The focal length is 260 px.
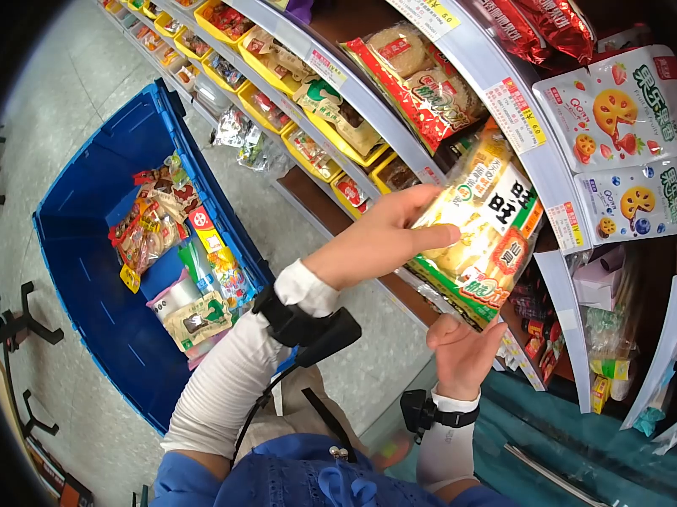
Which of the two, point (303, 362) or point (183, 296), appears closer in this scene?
point (303, 362)

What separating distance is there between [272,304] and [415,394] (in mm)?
216

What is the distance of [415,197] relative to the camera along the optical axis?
0.217 m

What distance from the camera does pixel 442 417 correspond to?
10.32 inches

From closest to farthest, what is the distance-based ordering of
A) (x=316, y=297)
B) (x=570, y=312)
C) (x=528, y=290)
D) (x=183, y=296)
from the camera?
(x=316, y=297)
(x=570, y=312)
(x=528, y=290)
(x=183, y=296)

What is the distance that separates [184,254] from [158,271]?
126 mm

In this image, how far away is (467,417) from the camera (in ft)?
0.822

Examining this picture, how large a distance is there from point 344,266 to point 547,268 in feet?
0.935

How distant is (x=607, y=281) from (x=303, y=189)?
87.2 centimetres

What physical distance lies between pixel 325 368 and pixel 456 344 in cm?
106.8

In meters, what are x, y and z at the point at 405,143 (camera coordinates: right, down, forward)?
(0.084, -0.147, 0.312)

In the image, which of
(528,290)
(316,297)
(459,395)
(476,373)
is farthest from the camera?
(528,290)

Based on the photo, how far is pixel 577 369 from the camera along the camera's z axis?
34.8 cm

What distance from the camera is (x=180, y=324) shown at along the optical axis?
52.6 cm

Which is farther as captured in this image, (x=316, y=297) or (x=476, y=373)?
(x=476, y=373)

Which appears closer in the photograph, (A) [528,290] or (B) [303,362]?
(B) [303,362]

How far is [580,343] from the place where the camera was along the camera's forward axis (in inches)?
11.86

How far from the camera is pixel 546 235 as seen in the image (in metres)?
0.247

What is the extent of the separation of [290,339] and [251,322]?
0.035 metres

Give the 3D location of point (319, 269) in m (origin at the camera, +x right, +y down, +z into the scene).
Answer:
(-0.014, 0.012, 0.195)

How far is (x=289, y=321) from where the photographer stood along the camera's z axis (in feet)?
0.648

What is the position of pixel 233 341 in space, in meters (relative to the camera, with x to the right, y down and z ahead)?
(-0.090, 0.073, 0.197)

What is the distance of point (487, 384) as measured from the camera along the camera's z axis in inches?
38.74
